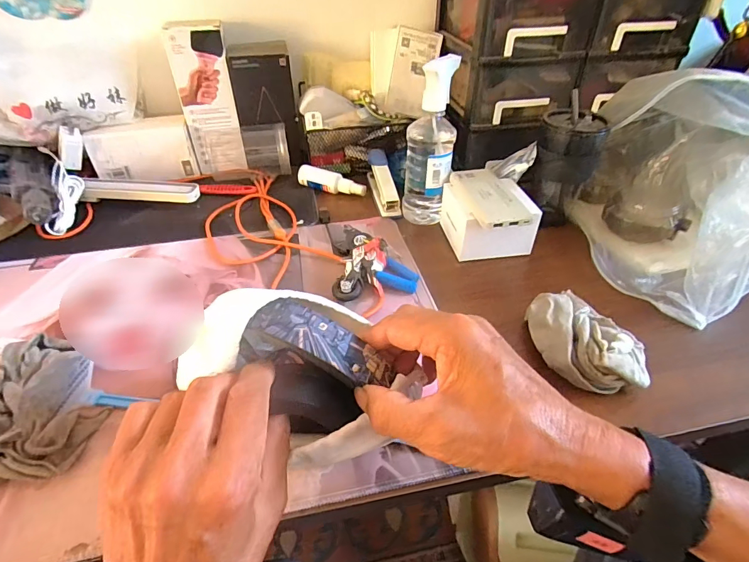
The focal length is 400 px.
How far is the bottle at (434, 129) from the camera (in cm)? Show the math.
Endpoints: (437, 57), (426, 225)
Physical size ≈ 24.5 cm
Size in the image = √((437 - 426)² + (225 - 57)²) = 168 px
Distance = focal length · physical size / size in the image = 400 · 24.5 / 168 = 58.3 cm
